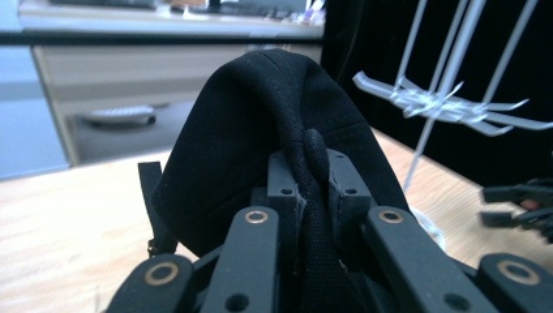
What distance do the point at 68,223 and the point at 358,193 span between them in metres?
0.432

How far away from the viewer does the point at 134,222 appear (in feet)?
1.290

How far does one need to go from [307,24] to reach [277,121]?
1.766 metres

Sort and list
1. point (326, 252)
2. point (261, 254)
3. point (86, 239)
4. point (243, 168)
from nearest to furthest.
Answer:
point (261, 254), point (326, 252), point (243, 168), point (86, 239)

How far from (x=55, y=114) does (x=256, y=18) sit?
111.1cm

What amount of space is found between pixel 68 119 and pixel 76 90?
15.4 cm

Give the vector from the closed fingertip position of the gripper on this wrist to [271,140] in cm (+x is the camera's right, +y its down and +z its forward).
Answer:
(-1.2, -1.5, 1.8)

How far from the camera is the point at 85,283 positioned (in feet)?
1.013

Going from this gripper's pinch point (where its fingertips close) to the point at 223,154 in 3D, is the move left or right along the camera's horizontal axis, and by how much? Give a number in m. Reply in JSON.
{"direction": "left", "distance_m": 0.034}

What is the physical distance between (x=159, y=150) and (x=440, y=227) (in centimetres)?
157.8

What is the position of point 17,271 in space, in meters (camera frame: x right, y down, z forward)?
(-0.288, 0.128, 0.314)

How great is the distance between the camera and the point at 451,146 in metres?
1.016

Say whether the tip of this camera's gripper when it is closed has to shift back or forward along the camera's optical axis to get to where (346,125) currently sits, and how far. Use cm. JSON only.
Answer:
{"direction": "forward", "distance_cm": 4.9}

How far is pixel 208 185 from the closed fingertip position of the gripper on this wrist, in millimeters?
47

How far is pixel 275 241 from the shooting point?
0.065 metres

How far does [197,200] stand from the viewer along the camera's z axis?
13.6 centimetres

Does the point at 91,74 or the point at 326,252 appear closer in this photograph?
the point at 326,252

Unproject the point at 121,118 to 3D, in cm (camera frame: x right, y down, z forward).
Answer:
(-100.0, -25.0, 182.0)

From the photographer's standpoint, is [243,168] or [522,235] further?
[522,235]

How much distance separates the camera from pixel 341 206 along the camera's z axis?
0.082 meters

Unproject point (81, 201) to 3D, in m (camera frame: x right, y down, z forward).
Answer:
(-0.290, 0.066, 0.417)

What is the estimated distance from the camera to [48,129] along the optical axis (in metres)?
1.166

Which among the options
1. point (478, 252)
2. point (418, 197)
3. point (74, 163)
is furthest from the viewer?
point (74, 163)

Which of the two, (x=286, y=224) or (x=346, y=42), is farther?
(x=346, y=42)

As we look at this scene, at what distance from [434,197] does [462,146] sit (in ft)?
1.956

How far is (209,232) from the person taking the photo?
138 millimetres

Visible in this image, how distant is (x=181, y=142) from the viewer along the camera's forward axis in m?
0.138
